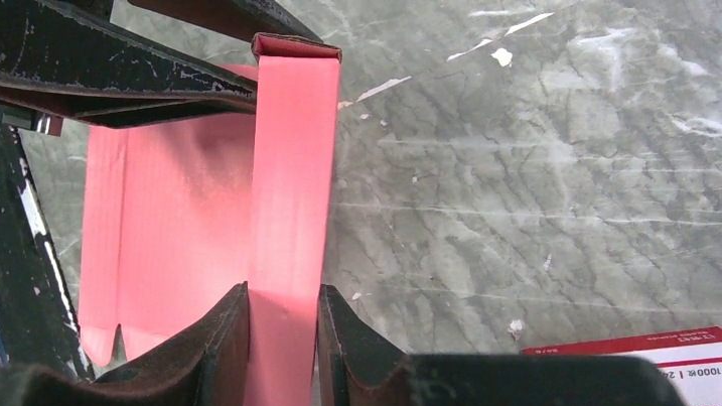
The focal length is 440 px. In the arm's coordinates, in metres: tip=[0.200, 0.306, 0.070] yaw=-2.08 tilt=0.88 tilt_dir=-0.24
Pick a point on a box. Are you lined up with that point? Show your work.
Box: at (685, 352)
Spot straight below the gripper: (286, 294)
Offset right in the picture ≈ 0.134 m
Offset up in the picture ≈ -0.022 m
Picture right, in the arm's axes = (cos(yaw), sin(yaw)) = (cos(-2.08), sin(-2.08)) = (-0.487, -0.873)
Picture up, in the arm's axes = (-sin(yaw), cos(yaw)) = (0.873, -0.487)
Move = offset right × picture right + offset up × picture up = 0.134 × (-0.487, -0.873) + (-0.022) × (0.873, -0.487) = (-0.084, -0.106) m
Goal = tip + move = (0.200, 0.306) + (-0.084, -0.106) = (0.116, 0.200) m
Distance to move = √((-0.084)² + (-0.106)²) = 0.135 m
Lined up (within 0.02 m)? 0.135 ≥ 0.02, so no
